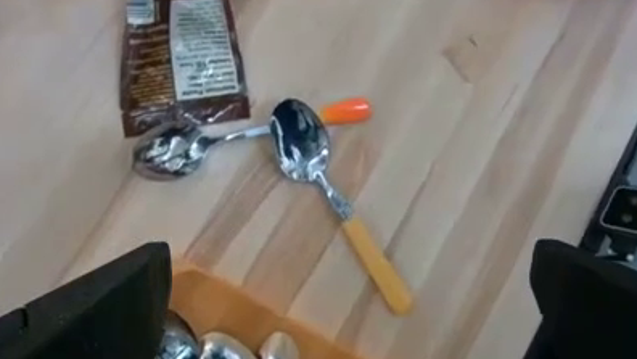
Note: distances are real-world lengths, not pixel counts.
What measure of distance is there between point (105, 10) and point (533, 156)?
1.178ft

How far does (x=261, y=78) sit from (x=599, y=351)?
11.23 inches

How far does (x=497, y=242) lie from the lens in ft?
1.470

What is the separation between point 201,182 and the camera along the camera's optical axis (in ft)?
1.085

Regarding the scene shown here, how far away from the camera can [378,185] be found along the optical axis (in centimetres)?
39.0

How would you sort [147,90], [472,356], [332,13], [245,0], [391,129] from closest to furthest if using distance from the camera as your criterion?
[147,90], [245,0], [332,13], [391,129], [472,356]

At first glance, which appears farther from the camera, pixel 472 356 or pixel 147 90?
pixel 472 356

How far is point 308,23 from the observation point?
0.354 meters

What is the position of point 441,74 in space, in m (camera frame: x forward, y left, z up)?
(0.406, -0.095, 0.082)

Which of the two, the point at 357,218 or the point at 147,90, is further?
the point at 357,218

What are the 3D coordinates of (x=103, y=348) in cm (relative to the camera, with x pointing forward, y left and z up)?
(7.9, 3.3, -2.6)

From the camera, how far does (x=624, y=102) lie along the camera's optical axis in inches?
19.97

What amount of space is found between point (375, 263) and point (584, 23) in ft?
0.977

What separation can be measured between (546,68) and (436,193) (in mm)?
157

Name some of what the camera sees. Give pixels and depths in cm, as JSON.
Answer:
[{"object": "orange-handled spoon", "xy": [341, 205], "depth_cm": 36.8}]

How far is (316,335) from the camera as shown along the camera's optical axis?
1.236 feet

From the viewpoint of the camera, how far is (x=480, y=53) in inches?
16.62

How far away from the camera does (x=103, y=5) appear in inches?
11.66
